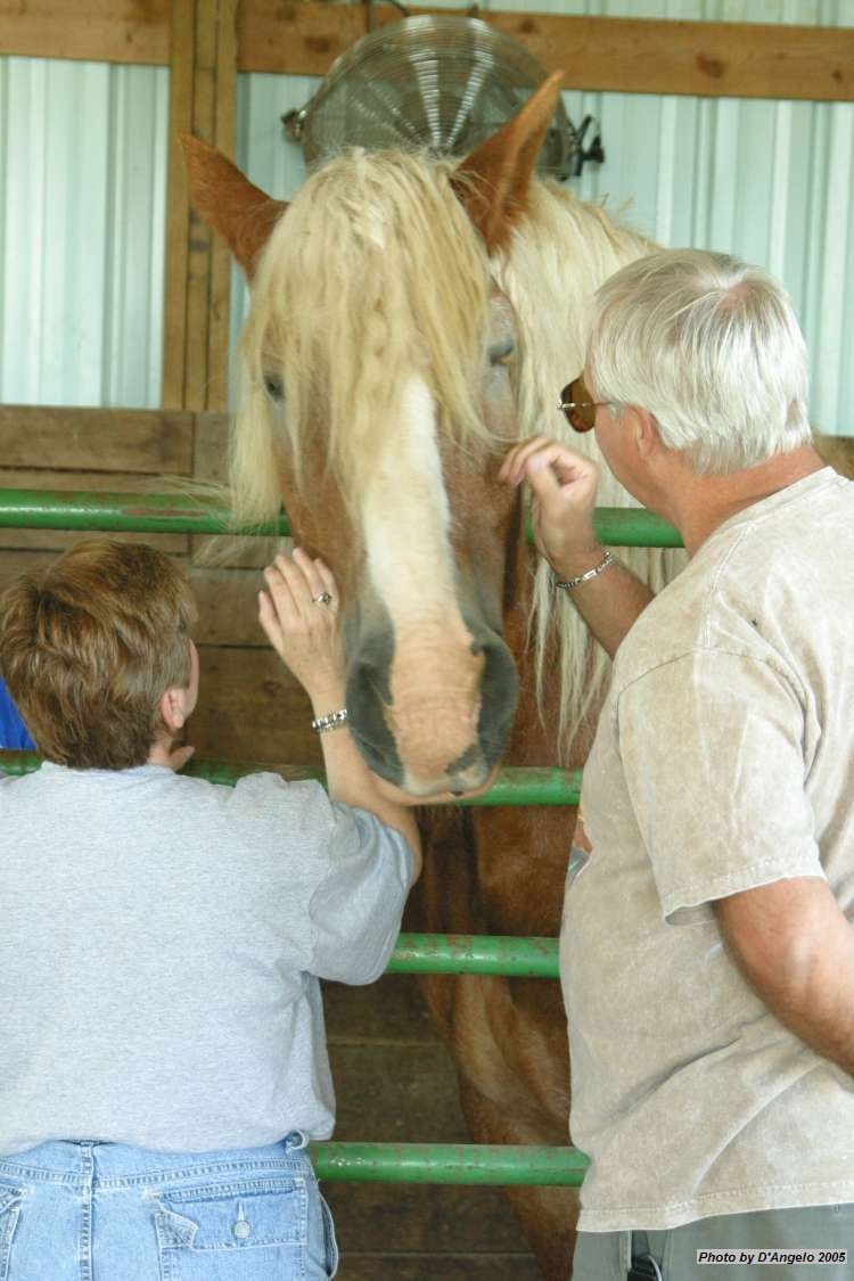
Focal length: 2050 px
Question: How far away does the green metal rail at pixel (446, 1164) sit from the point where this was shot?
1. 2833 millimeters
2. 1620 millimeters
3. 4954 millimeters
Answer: 1. 2833 millimeters

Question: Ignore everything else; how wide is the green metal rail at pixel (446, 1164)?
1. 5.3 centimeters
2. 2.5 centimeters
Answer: 1. 5.3 centimeters

